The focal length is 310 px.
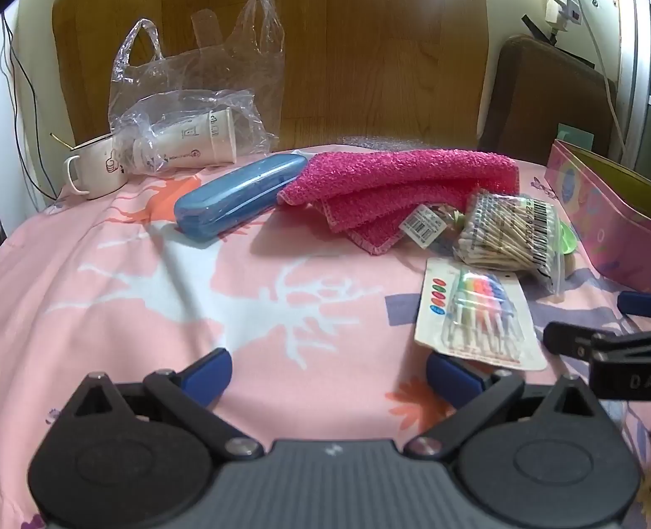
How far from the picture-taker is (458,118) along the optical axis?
1.528 ft

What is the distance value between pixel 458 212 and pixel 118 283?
265 mm

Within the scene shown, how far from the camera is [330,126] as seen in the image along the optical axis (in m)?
0.473

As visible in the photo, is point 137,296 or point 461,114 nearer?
point 137,296

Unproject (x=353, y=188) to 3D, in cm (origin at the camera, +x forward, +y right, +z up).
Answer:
(21.8, 2.0, 5.4)

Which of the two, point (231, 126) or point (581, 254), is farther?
point (231, 126)

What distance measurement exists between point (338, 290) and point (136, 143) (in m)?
0.356

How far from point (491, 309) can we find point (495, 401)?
11.3cm

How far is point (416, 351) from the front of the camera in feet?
0.498

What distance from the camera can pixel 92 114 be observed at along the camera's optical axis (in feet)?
1.335

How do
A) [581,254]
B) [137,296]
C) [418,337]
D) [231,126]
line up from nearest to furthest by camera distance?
[418,337], [137,296], [581,254], [231,126]

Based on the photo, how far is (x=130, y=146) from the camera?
0.346 meters

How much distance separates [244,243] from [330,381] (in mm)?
136

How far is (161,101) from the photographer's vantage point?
13.85 inches

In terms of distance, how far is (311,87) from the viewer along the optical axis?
17.00 inches

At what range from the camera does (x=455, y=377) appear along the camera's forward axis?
4.14 inches

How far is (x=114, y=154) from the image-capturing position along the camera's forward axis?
1.168 ft

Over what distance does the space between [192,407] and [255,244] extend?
171mm

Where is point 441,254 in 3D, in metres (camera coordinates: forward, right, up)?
(0.222, 0.086, 0.008)

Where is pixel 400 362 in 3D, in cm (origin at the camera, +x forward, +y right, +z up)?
(14.7, 3.7, -4.9)

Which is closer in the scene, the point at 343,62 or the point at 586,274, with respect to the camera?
the point at 586,274

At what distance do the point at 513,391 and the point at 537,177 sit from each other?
46.1 centimetres

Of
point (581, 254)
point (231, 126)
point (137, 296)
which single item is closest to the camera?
point (137, 296)
